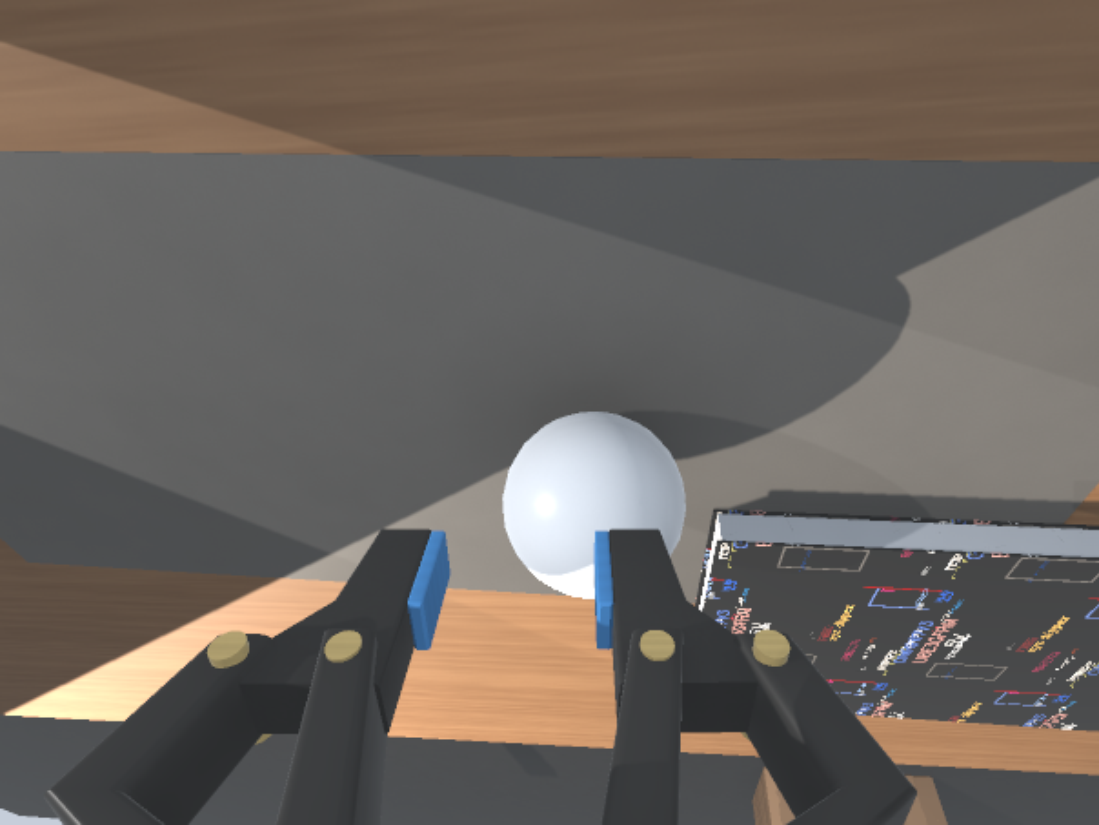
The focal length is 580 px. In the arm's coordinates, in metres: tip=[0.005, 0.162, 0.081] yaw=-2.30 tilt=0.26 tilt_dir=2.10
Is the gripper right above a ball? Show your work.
Ball: at (588, 494)
Where the gripper would land: (566, 299)
Error right in the picture ≈ 0.010 m
Error up in the picture ≈ -0.032 m
Picture right, in the arm's axes = (cos(yaw), sin(yaw)) = (cos(-2.30), sin(-2.30)) = (-0.666, -0.746)
Picture up, in the arm's axes = (-sin(yaw), cos(yaw)) = (0.746, -0.666)
Move = error right · picture right + error up · picture up = 0.010 · (-0.666, -0.746) + (-0.032) · (0.746, -0.666) = (-0.031, 0.014) m
Target = tip + move = (0.005, 0.162) + (-0.031, 0.014) = (-0.026, 0.176) m
Distance to move = √((-0.031)² + 0.014²) = 0.034 m
Lined up (within 0.02 m)? 0.034 ≥ 0.02, so no
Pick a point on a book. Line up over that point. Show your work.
Book: at (952, 612)
Where the gripper would land: (566, 299)
Error right in the picture ≈ 0.155 m
Error up in the picture ≈ -0.128 m
Picture right, in the arm's axes = (cos(yaw), sin(yaw)) = (cos(-2.30), sin(-2.30)) = (-0.666, -0.746)
Picture up, in the arm's axes = (-sin(yaw), cos(yaw)) = (0.746, -0.666)
Move = error right · picture right + error up · picture up = 0.155 · (-0.666, -0.746) + (-0.128) · (0.746, -0.666) = (-0.199, -0.030) m
Target = tip + move = (0.005, 0.162) + (-0.199, -0.030) = (-0.194, 0.132) m
Distance to move = √((-0.199)² + (-0.030)²) = 0.201 m
Lined up already (within 0.02 m)? 0.201 ≥ 0.02, so no
